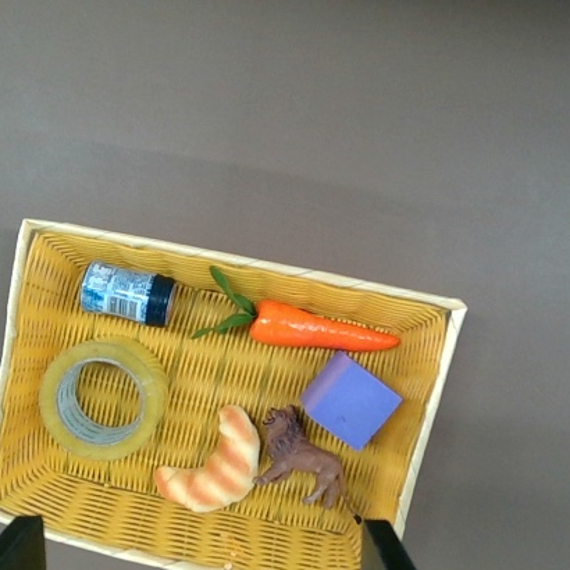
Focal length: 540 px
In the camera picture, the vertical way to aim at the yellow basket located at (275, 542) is down.
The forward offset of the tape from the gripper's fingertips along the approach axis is 33 cm.
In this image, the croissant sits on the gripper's left.
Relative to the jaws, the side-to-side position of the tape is 15 cm to the left.
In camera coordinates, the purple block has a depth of 47 cm.
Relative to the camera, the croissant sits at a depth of 51 cm.
